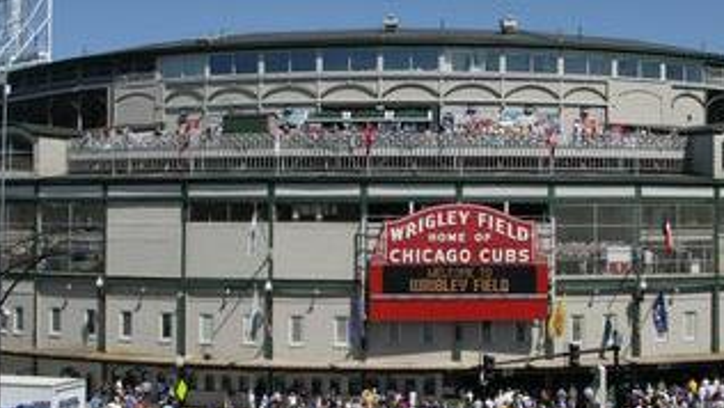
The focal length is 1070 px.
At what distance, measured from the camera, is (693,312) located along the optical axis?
5220cm

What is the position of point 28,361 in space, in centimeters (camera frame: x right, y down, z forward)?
(-1676, 791, 5468)

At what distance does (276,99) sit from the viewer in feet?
234

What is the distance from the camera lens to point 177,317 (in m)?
51.5

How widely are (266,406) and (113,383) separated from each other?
9886 millimetres

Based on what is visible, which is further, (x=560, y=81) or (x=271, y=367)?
(x=560, y=81)

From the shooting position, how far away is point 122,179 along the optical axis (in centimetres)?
5308

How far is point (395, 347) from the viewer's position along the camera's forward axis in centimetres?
4908

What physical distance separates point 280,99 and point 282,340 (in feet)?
81.7

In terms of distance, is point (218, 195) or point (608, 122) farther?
point (608, 122)

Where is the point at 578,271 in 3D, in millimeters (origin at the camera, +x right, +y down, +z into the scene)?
(10260, 3197, 50419)

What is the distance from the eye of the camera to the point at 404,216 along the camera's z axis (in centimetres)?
4953

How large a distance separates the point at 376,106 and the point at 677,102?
74.4ft

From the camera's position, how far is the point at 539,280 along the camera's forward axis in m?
48.8

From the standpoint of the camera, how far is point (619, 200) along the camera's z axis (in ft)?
168

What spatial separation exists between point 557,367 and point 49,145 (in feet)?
97.2

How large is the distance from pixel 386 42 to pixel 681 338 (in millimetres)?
29355

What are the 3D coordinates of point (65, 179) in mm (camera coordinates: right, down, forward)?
(-14860, -1192, 54696)

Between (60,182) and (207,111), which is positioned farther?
(207,111)

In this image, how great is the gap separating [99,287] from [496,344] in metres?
19.5

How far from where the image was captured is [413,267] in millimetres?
48160
